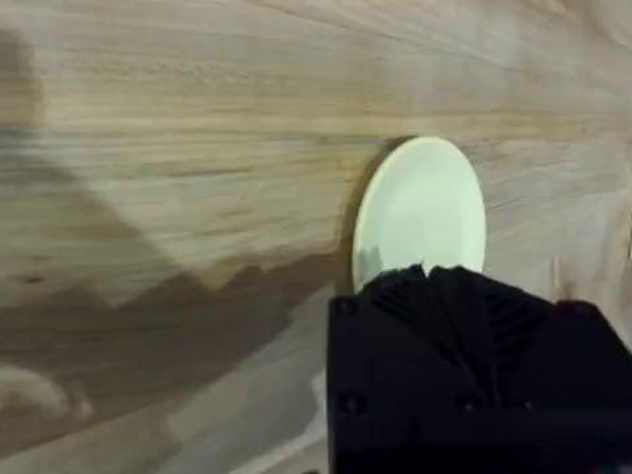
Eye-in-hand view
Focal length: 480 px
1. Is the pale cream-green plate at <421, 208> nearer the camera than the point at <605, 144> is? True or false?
True.
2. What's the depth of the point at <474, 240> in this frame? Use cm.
Looks like 28.5 centimetres.
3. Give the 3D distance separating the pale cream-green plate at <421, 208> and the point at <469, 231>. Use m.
approx 0.048 metres
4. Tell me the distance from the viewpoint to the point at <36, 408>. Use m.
I'd say 0.137 metres.
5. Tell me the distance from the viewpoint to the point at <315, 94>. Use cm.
19.9 centimetres, roughly.
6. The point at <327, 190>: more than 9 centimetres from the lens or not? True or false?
True.
